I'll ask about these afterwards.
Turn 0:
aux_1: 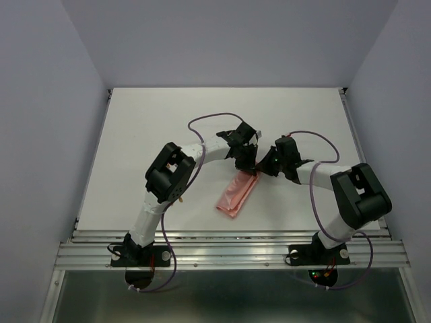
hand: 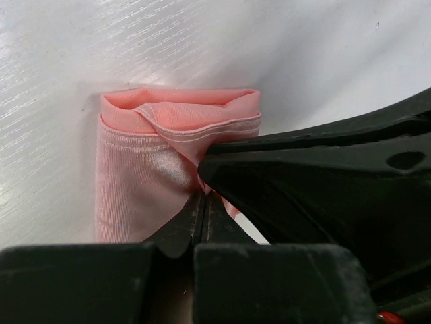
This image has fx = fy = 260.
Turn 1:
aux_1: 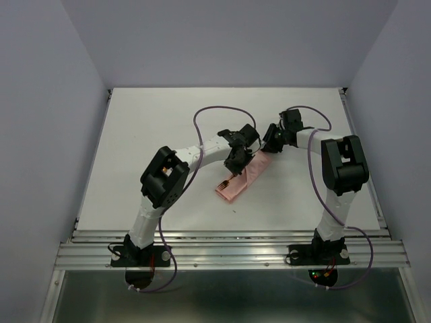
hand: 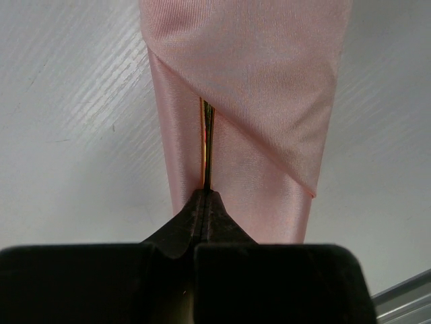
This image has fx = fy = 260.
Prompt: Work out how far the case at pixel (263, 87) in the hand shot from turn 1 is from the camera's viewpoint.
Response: 0.137 meters from the camera.

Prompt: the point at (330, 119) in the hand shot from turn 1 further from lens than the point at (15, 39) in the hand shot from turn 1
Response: Yep

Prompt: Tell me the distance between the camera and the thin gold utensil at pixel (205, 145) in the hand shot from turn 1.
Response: 0.151 meters, roughly.

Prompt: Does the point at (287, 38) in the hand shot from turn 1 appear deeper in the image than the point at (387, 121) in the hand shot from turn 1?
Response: Nope

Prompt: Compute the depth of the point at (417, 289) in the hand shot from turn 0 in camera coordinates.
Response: Approximately 0.078 meters.

